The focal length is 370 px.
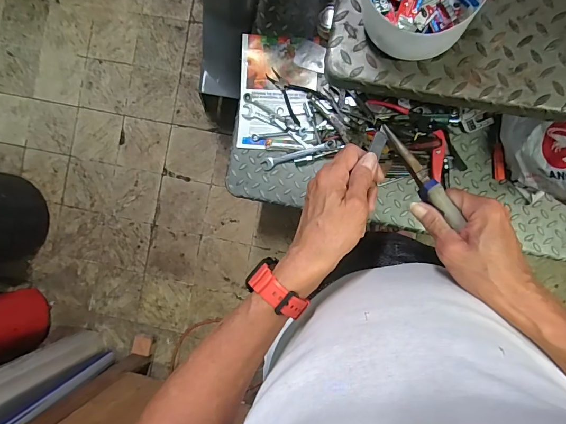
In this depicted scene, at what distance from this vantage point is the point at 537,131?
72.5 centimetres

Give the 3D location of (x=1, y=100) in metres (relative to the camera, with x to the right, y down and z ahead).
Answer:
(-1.214, -0.483, 1.681)

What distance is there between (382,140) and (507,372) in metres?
0.222

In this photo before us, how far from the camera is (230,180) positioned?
1015mm

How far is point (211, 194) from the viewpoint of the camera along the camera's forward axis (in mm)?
1498

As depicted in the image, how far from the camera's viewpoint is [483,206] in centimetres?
31.2

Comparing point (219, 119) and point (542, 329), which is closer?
point (542, 329)

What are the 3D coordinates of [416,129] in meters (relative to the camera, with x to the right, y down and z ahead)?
(0.332, -0.205, 0.894)

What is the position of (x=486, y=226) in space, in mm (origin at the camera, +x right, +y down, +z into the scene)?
(177, 13, 307)

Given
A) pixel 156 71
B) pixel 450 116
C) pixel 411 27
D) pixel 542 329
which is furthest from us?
pixel 156 71

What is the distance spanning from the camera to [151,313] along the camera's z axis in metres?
1.562

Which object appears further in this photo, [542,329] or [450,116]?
[450,116]

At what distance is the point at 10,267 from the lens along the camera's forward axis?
151.8cm

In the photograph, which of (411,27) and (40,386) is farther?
(40,386)

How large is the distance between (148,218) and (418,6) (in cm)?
131.6

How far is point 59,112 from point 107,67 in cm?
28.4

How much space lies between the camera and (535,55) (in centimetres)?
55.7

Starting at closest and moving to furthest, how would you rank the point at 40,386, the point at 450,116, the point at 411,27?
1. the point at 411,27
2. the point at 450,116
3. the point at 40,386

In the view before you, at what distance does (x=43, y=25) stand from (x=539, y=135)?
1911mm

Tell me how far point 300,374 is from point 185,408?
105 mm

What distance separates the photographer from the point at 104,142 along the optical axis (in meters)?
1.587

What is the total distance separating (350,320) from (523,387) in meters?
0.131

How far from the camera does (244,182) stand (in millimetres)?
1011
